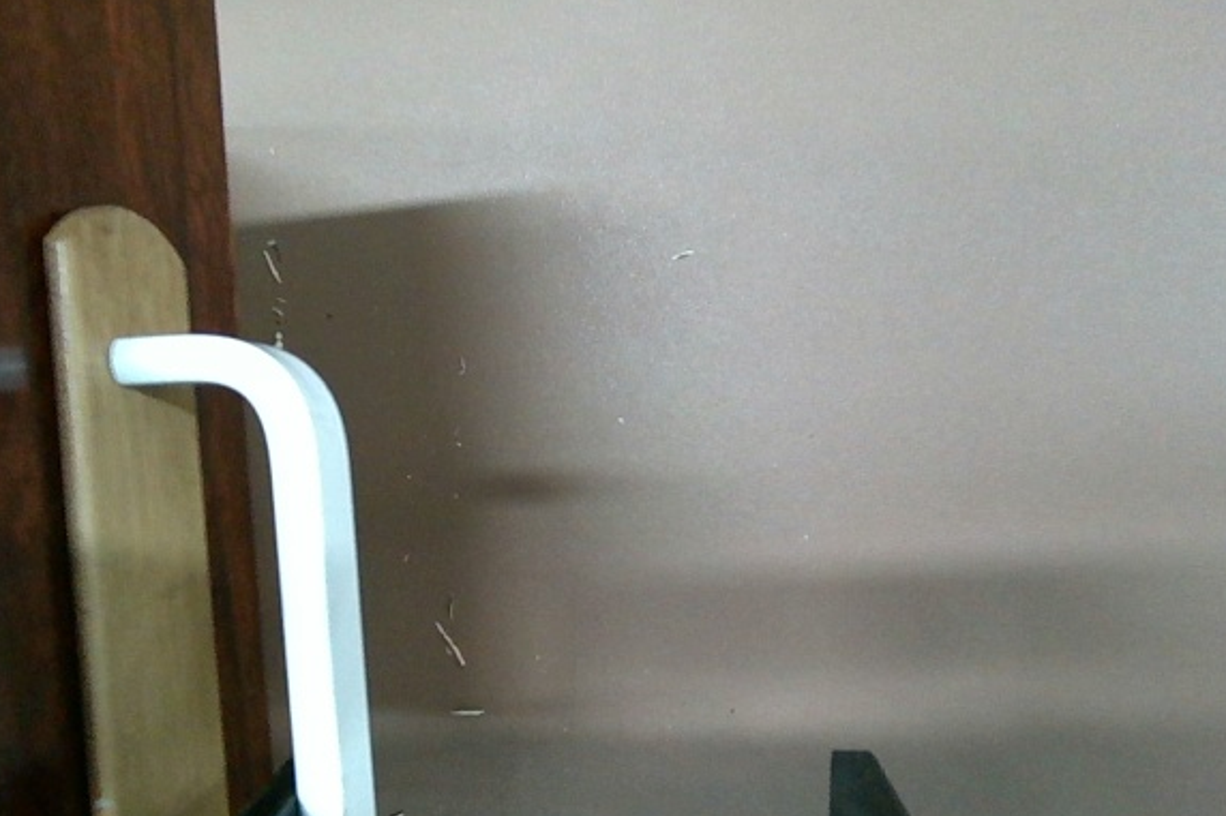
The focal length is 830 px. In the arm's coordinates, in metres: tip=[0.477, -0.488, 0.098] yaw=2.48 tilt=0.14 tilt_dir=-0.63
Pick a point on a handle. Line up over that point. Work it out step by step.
Handle: pixel (286, 395)
Going straight down, the gripper lands at: (652, 621)
Error right in the image ≈ -0.036 m
Error up in the image ≈ 0.076 m
Image right, in the arm's axes = (cos(yaw), sin(yaw)) = (cos(2.48), sin(2.48)) = (-0.789, 0.614)
Image up, in the arm's axes = (-sin(yaw), cos(yaw)) = (-0.614, -0.789)
Move = error right × image right + error up × image up = -0.036 × (-0.789, 0.614) + 0.076 × (-0.614, -0.789) = (-0.018, -0.082) m
Target = tip + move = (0.477, -0.488) + (-0.018, -0.082) = (0.459, -0.570) m
Distance to move = √((-0.018)² + (-0.082)²) = 0.084 m
Lined up before moving (within 0.02 m)? 0.084 ≥ 0.02, so no
